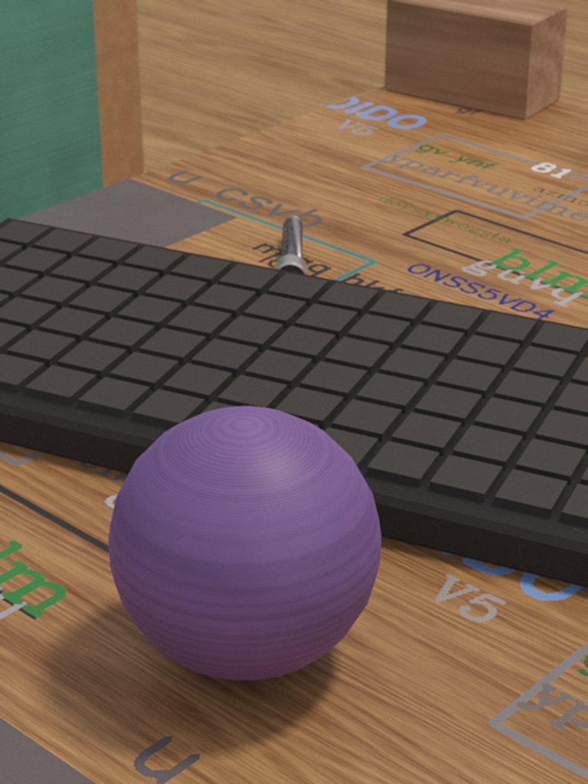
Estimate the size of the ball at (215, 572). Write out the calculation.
True size ≈ 6.5 cm
Edge pixels: (148, 640), (341, 447)
Apparent size = sqrt((341 - 148)^2 + (640 - 447)^2) = 273 px
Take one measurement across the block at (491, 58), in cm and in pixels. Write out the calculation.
True size ≈ 8.6 cm
Edge pixels: (385, 55), (562, 61)
Apparent size = sqrt((562 - 385)^2 + (61 - 55)^2) = 177 px
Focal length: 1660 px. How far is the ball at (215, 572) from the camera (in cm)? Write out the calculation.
Depth = focal length * true size / apparent size = 1660 * 6.5 / 273 = 39.5 cm
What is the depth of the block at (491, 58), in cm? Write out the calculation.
Depth = focal length * true size / apparent size = 1660 * 8.6 / 177 = 80.7 cm
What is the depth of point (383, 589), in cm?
44.7
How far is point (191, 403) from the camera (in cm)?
50.3
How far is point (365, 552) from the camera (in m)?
0.391
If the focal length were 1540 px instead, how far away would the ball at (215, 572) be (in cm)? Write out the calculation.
Depth = focal length * true size / apparent size = 1540 * 6.5 / 273 = 36.7 cm
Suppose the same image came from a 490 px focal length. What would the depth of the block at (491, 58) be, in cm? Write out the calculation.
Depth = focal length * true size / apparent size = 490 * 8.6 / 177 = 23.8 cm
